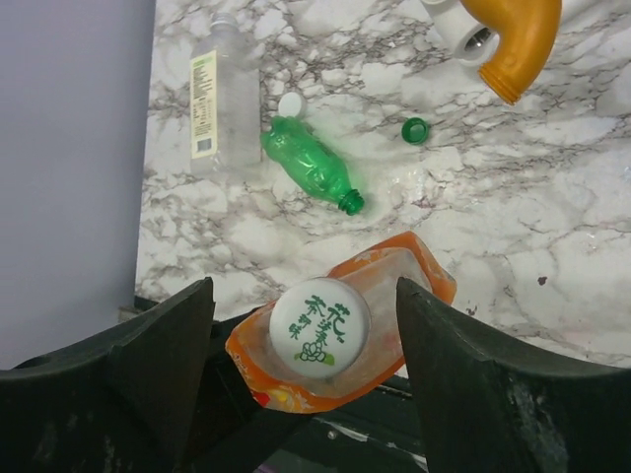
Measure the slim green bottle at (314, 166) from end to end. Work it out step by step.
Physical size ≈ 15.5 cm
Opposite edges: (272, 126), (359, 210)
Size in pixels = √((359 - 272)² + (210 - 126)²) = 121 px
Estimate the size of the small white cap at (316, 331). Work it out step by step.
Physical size ≈ 3.0 cm
Opposite edges: (296, 372), (341, 282)
Size in pixels = √((341 - 296)² + (372 - 282)²) = 101 px
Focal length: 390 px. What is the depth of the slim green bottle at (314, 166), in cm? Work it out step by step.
Depth = focal length × physical size / size in pixels = 390 × 15.5 / 121 = 50.0 cm
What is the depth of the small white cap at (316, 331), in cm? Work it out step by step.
Depth = focal length × physical size / size in pixels = 390 × 3.0 / 101 = 11.6 cm
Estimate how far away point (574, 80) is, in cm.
37.6
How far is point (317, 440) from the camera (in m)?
0.522
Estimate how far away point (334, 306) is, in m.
0.113
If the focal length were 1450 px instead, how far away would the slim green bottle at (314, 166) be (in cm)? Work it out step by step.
Depth = focal length × physical size / size in pixels = 1450 × 15.5 / 121 = 185.7 cm
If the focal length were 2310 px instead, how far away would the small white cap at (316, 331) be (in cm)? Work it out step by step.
Depth = focal length × physical size / size in pixels = 2310 × 3.0 / 101 = 68.6 cm
